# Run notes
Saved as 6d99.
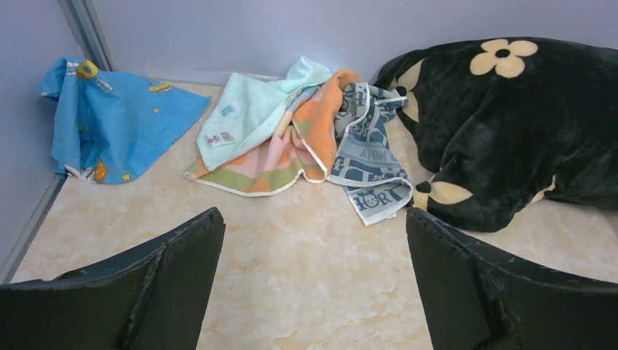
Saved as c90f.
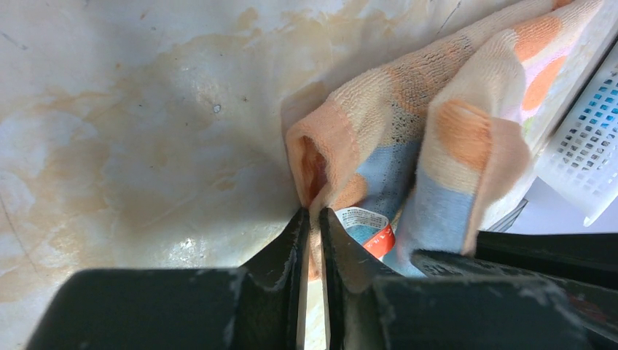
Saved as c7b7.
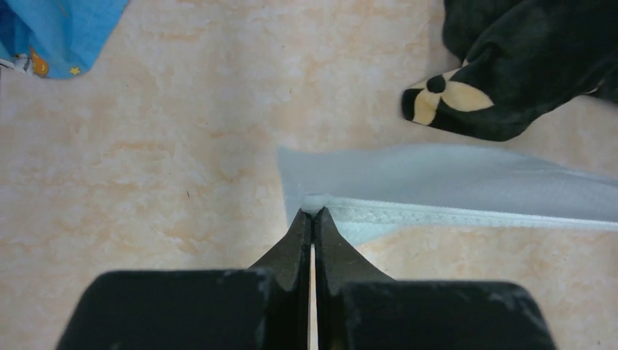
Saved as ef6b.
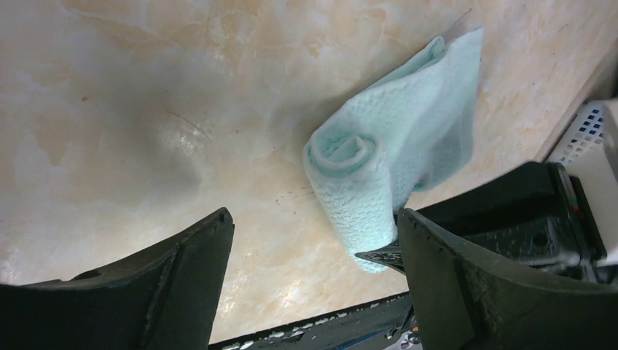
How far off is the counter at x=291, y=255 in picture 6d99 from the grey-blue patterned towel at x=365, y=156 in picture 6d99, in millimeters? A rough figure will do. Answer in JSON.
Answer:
{"value_mm": 219}
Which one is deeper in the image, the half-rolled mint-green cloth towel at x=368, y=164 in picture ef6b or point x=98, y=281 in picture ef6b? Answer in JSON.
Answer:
{"value": "half-rolled mint-green cloth towel at x=368, y=164 in picture ef6b"}
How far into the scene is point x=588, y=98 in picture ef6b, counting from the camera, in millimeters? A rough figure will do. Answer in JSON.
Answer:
{"value_mm": 515}
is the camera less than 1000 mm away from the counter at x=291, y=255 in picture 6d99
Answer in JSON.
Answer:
{"value": true}
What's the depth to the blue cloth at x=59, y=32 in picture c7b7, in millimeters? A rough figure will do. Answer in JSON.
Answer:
{"value_mm": 348}
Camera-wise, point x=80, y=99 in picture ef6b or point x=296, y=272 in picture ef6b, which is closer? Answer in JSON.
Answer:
{"value": "point x=80, y=99 in picture ef6b"}
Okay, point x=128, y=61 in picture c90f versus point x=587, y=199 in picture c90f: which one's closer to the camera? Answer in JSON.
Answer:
{"value": "point x=128, y=61 in picture c90f"}
